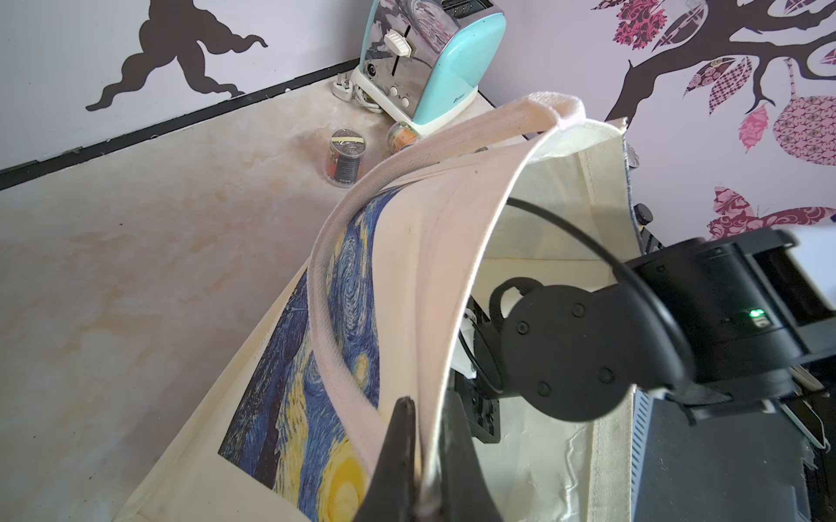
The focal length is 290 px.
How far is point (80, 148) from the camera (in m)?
0.365
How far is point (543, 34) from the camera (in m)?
0.655
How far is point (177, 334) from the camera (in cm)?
31.5
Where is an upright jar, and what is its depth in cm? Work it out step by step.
Location: (347, 157)
Opposite edges: (328, 153), (361, 161)
Size in the image = √((361 - 328)² + (161 - 153)²) = 34 px
True size ≈ 4.9 cm
Distance from the camera = focal length · true size / size in the image = 290 · 4.9 / 34 = 41.8 cm
